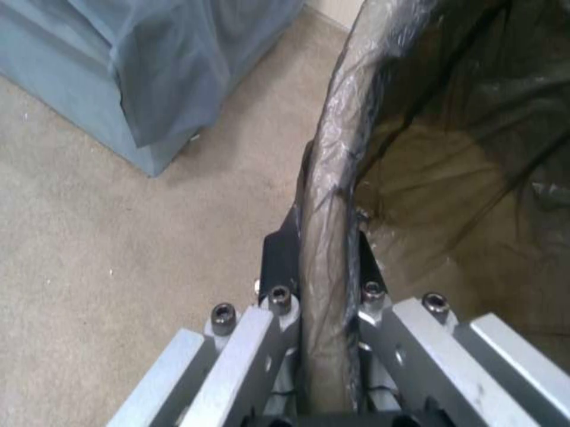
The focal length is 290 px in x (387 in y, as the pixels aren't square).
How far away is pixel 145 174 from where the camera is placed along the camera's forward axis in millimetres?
557

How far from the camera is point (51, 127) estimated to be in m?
0.56

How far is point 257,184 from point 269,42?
259 millimetres

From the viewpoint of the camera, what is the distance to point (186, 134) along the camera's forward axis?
0.57 meters

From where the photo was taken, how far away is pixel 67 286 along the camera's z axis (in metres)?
0.44

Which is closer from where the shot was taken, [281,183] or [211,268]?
[211,268]

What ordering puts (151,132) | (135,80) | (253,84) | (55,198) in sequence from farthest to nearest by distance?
(253,84) → (55,198) → (151,132) → (135,80)

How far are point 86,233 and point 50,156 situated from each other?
15.4cm

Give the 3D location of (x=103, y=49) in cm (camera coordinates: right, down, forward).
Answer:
(-21.6, -15.1, 34.3)

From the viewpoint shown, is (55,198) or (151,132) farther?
(55,198)

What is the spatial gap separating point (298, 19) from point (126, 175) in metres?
0.68

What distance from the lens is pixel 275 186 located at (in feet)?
2.02

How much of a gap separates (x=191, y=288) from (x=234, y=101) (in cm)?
37.5

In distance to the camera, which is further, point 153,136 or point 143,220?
point 143,220

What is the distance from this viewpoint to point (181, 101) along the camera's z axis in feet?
1.40

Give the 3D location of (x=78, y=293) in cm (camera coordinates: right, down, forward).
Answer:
(-31.2, 8.7, 43.7)

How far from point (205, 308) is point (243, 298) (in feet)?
0.20

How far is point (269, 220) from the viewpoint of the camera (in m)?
0.57

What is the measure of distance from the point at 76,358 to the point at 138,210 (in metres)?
0.20

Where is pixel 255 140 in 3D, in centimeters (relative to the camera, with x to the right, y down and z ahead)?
(-6.4, -13.1, 66.2)

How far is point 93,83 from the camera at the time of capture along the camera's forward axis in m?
0.45

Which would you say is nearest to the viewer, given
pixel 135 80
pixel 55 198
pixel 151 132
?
pixel 135 80

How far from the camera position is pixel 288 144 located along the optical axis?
2.219ft
